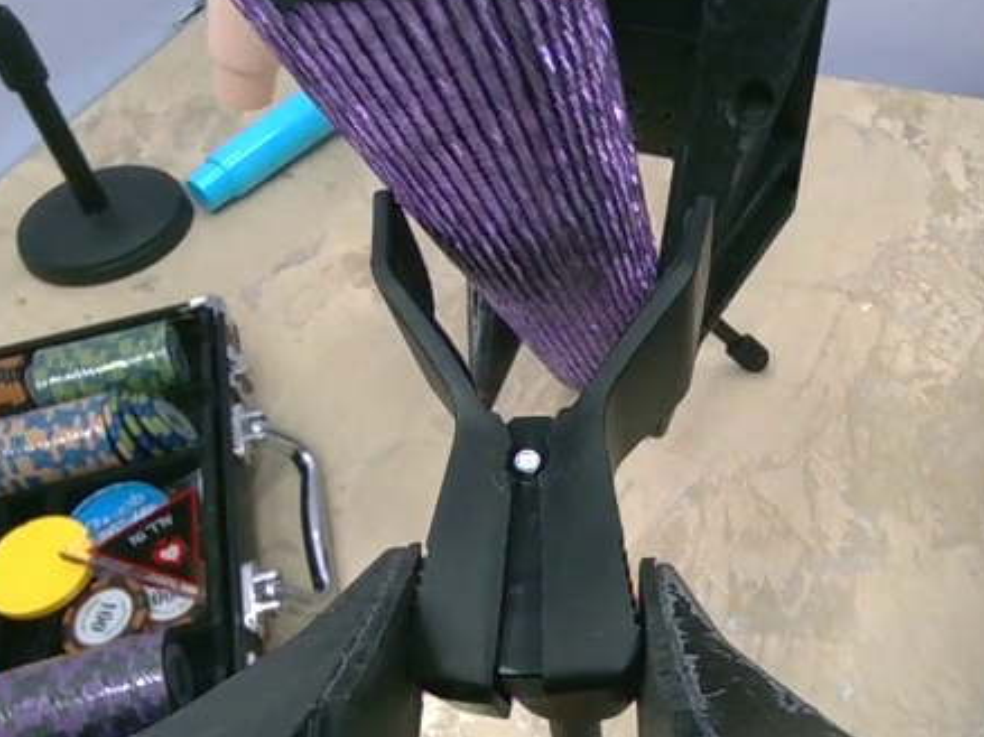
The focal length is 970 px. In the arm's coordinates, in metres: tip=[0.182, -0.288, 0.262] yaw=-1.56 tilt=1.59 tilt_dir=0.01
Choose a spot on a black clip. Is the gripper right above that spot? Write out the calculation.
Black clip: pixel (523, 639)
Where the gripper would land: (530, 580)
Error right in the image ≈ 0.003 m
Error up in the image ≈ -0.021 m
Image right, in the arm's axes = (cos(yaw), sin(yaw)) = (cos(-1.56), sin(-1.56)) = (0.011, -1.000)
Image up, in the arm's axes = (-sin(yaw), cos(yaw)) = (1.000, 0.011)
Move = error right * image right + error up * image up = 0.003 * (0.011, -1.000) + (-0.021) * (1.000, 0.011) = (-0.021, -0.003) m
Target = tip + move = (0.182, -0.288) + (-0.021, -0.003) = (0.161, -0.291) m
Length of the move = sqrt((-0.021)^2 + (-0.003)^2) = 0.021 m
Lined up (within 0.02 m)? 0.021 >= 0.02, so no
